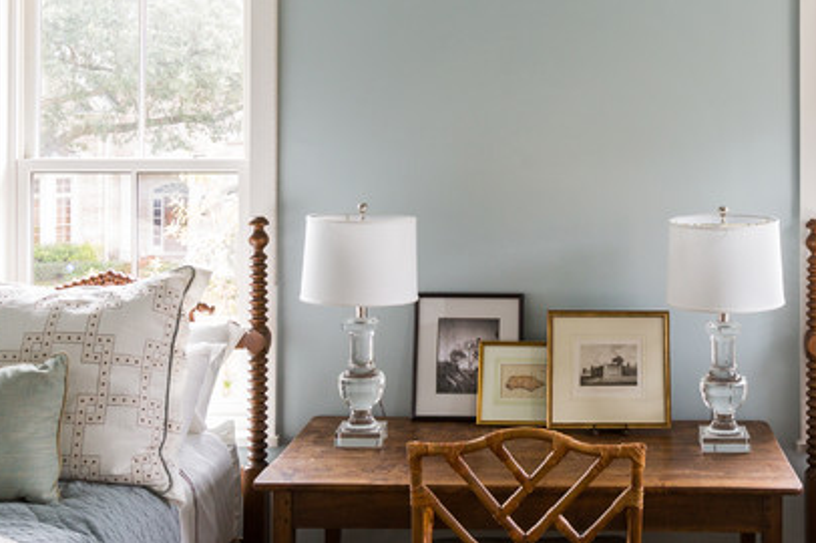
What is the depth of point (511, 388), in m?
3.535
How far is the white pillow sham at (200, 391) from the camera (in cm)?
344.7
